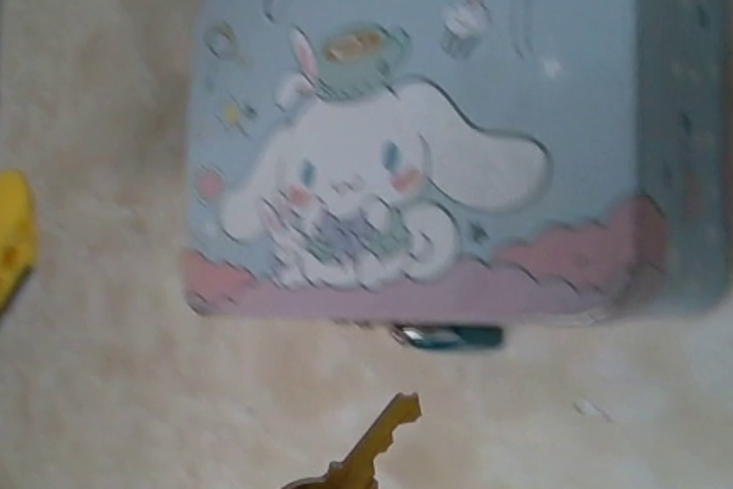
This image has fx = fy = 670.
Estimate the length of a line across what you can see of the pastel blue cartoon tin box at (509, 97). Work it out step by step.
True size ≈ 18.0 cm
Endpoints: (192, 97), (723, 97)
Apparent size = 723 - 192 = 531 px
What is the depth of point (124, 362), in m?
0.451
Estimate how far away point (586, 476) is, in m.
0.218
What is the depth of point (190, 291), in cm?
26.1
